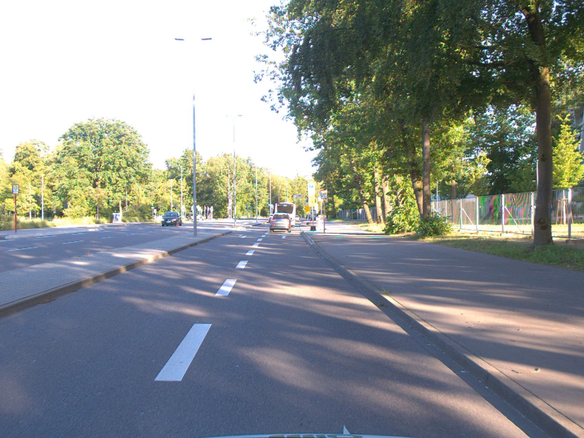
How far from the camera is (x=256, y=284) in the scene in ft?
42.4

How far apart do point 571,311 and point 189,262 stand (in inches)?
492

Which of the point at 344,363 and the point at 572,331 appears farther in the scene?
the point at 572,331

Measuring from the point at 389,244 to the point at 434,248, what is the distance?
13.5ft

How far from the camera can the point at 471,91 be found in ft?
58.2

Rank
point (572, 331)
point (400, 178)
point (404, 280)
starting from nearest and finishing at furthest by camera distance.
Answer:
1. point (572, 331)
2. point (404, 280)
3. point (400, 178)

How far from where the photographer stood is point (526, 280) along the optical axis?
11765 mm

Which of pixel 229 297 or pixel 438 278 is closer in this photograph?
pixel 229 297

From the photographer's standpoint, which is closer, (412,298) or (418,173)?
(412,298)

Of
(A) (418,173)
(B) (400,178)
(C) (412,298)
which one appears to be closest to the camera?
(C) (412,298)

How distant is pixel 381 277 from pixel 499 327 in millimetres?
5991

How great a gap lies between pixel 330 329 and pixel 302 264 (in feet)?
34.0

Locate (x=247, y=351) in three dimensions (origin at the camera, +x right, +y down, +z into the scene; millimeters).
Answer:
(-516, 1461, 6808)

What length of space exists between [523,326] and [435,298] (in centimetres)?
259

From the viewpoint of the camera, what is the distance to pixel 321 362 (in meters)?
6.32

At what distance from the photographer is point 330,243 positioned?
28124 millimetres

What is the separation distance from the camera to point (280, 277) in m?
14.5

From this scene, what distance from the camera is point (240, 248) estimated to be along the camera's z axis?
84.7 feet

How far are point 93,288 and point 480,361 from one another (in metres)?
8.27

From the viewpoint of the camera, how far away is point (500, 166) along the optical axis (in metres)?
64.3

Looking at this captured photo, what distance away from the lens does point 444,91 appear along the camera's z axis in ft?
63.9

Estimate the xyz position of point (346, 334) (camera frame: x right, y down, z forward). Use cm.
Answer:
(71, 144, 770)

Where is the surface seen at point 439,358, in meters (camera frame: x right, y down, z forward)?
(1.60, 1.45, 6.46)
